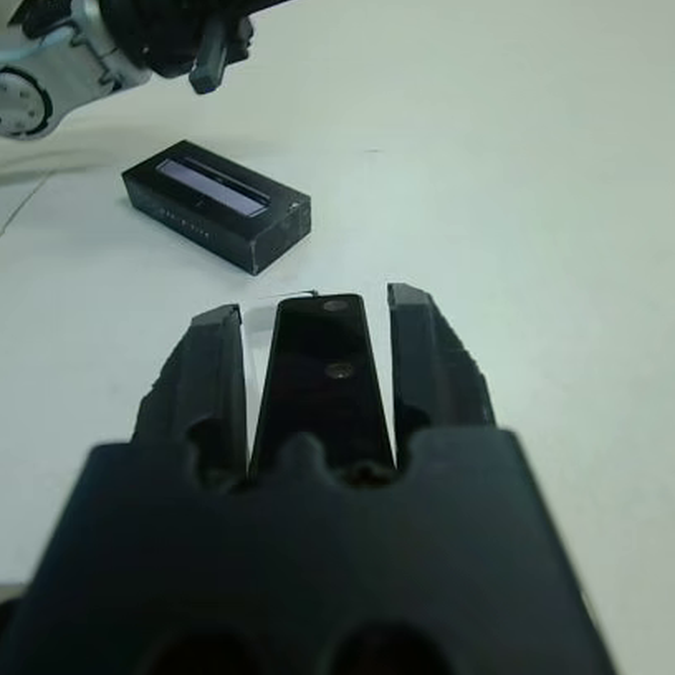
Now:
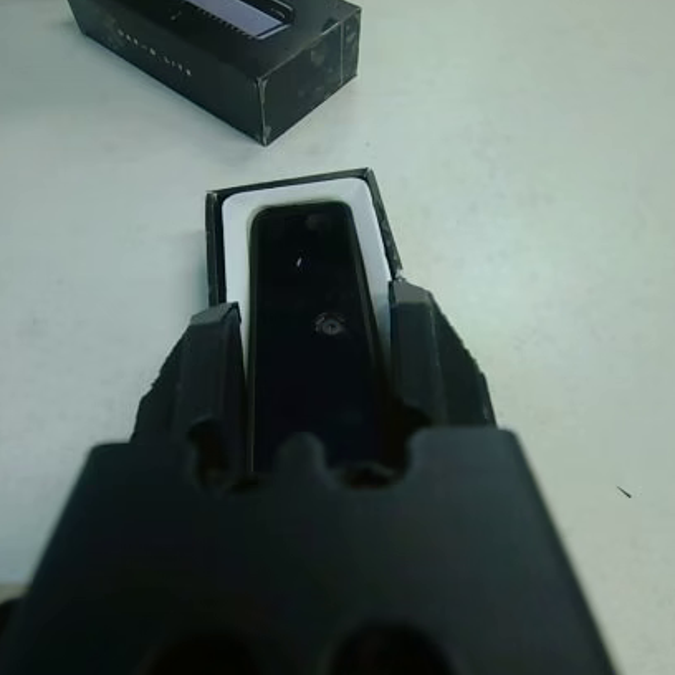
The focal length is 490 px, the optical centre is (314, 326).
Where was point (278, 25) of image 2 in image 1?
[261, 208]
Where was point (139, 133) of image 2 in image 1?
[176, 268]
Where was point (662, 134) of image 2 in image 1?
[490, 264]
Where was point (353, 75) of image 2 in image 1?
[308, 232]
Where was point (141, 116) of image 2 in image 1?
[176, 258]
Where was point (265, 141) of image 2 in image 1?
[255, 273]
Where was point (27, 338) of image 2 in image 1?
[113, 390]
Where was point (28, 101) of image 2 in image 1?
[103, 249]
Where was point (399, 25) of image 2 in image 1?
[336, 199]
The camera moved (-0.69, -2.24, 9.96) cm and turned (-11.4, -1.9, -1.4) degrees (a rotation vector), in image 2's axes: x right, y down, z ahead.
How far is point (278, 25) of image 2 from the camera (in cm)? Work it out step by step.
Match in image 1: (261, 208)
Lens distortion: small
Without the rotation = (261, 208) rotated by (11.4, 1.9, 1.4) degrees = (279, 98)
Shift in y = 98 - 25 = 73 px
Pixels from centre = 98 - 326 = -228 px
Depth = (focal length · move down - pixels from centre · move ahead) / shift = (490 · (-2.24) - (-228) · 9.96) / 73 = (-1097.6 - (-2270.88)) / 73 = 1173.28 / 73 = 16.1 cm
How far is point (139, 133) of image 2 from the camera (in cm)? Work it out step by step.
Match in image 1: (176, 268)
Lens distortion: small
Without the rotation = (176, 268) rotated by (11.4, 1.9, 1.4) degrees = (190, 163)
Shift in x = 190 - 139 = 51 px
Pixels from centre = 190 - 314 = -124 px
Depth = (focal length · move right - pixels from centre · move ahead) / shift = (490 · (-0.69) - (-124) · 9.96) / 51 = (-338.1 - (-1235.04)) / 51 = 896.94 / 51 = 17.6 cm
